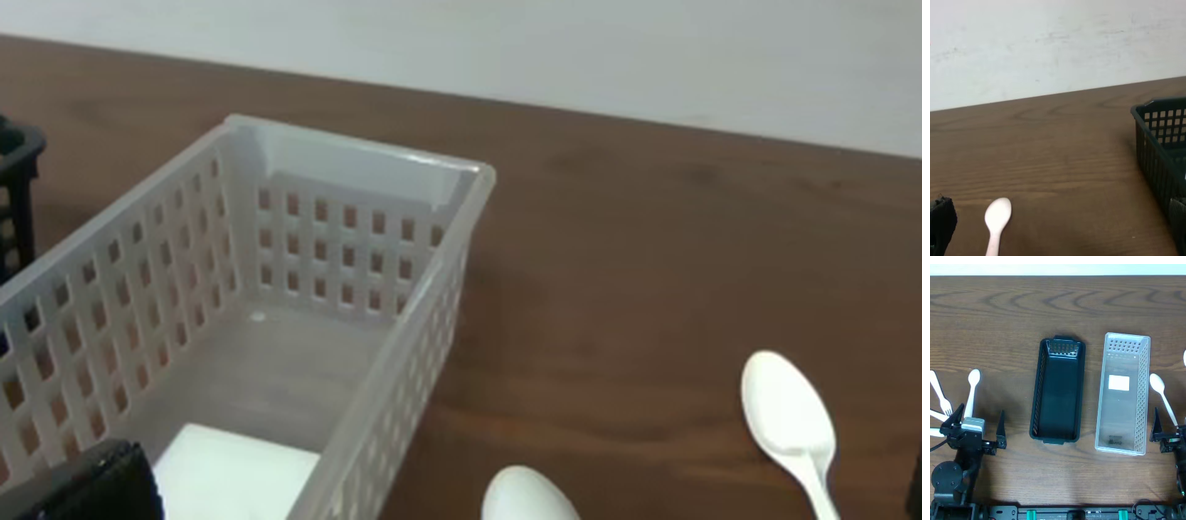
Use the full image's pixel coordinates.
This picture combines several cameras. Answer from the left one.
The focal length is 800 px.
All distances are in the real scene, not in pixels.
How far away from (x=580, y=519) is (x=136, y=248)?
0.19 m

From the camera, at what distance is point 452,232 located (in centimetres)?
29.8

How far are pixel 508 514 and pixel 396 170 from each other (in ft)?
0.46

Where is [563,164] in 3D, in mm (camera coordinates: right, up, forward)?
(70, 66, 537)

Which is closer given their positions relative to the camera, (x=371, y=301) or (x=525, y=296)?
(x=371, y=301)

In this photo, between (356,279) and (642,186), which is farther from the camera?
(642,186)

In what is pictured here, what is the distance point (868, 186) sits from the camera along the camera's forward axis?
1.786ft

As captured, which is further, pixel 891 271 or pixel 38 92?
pixel 38 92

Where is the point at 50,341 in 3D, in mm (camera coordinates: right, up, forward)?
(-129, -25, 264)

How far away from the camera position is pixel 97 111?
21.52 inches

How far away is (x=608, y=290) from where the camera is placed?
0.42 meters

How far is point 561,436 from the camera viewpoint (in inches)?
13.18

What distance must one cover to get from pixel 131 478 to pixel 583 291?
340 mm

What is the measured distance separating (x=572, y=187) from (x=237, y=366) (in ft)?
0.81

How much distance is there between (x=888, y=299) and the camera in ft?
1.42

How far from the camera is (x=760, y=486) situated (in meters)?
0.32

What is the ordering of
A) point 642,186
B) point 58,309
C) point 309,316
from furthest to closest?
point 642,186 → point 309,316 → point 58,309

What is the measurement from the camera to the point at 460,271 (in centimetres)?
31.7

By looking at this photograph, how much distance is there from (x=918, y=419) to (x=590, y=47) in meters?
0.34

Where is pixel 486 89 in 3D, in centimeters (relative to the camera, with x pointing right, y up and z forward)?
(2.1, 13.1, 60.9)

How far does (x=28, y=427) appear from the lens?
10.97 inches

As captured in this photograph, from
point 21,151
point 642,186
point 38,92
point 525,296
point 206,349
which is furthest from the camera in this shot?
point 38,92

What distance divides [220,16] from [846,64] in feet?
1.54
